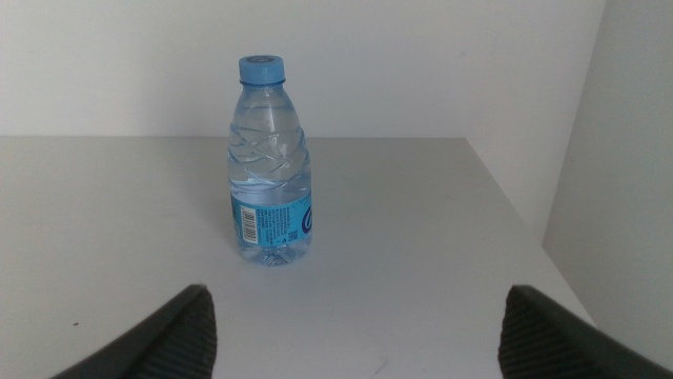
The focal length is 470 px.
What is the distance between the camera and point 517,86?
649 millimetres

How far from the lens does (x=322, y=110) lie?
2.135ft

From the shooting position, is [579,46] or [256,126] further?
[579,46]

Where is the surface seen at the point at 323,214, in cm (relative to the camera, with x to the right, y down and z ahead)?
(-1.4, 2.6, 49.0)

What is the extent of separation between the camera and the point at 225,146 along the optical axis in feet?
2.07

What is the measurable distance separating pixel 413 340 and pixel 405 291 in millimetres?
53

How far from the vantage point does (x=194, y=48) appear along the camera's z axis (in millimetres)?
597

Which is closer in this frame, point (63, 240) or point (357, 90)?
point (63, 240)

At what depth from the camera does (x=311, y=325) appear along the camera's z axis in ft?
1.16

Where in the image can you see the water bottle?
[271,158]

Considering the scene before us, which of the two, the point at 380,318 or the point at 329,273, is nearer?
the point at 380,318

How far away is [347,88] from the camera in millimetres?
637

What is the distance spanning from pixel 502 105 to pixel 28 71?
61.6cm

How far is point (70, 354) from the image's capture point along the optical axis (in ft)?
1.06

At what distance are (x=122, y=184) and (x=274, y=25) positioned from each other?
26.1 cm

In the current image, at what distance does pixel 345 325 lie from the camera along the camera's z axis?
35.5 centimetres

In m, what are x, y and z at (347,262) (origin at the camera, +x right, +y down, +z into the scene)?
(0.010, 0.065, 0.422)

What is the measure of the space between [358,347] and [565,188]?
20.12 inches
